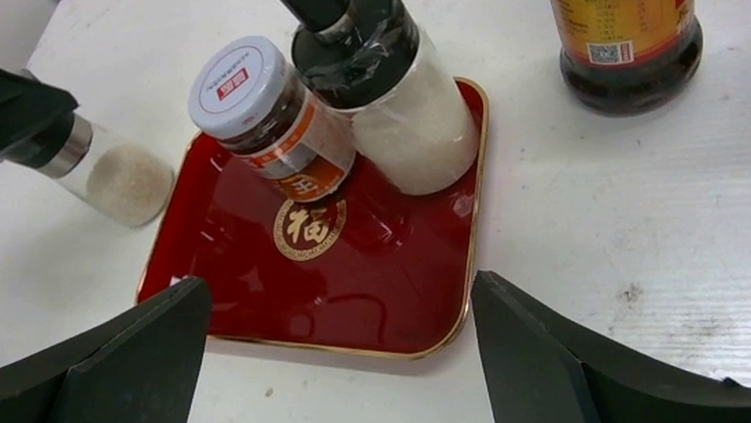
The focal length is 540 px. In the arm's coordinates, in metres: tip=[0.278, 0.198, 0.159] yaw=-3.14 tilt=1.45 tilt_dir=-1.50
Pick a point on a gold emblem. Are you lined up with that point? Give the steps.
Gold emblem: at (308, 231)
Going straight down, the gripper lands at: (492, 393)
Error right in the picture ≈ -0.103 m
Error up in the picture ≈ 0.113 m
Picture right, in the arm's axes = (cos(yaw), sin(yaw)) = (cos(-3.14), sin(-3.14)) = (-1.000, -0.002)
Picture up, in the arm's axes = (-sin(yaw), cos(yaw)) = (0.002, -1.000)
Move = error right × picture right + error up × picture up = -0.103 × (-1.000, -0.002) + 0.113 × (0.002, -1.000) = (0.103, -0.113) m
New position = tip + move = (0.278, 0.198) + (0.103, -0.113) = (0.381, 0.085) m
Length of the move = √(0.103² + (-0.113)²) = 0.153 m
Lined up (within 0.02 m)? 0.153 ≥ 0.02, so no
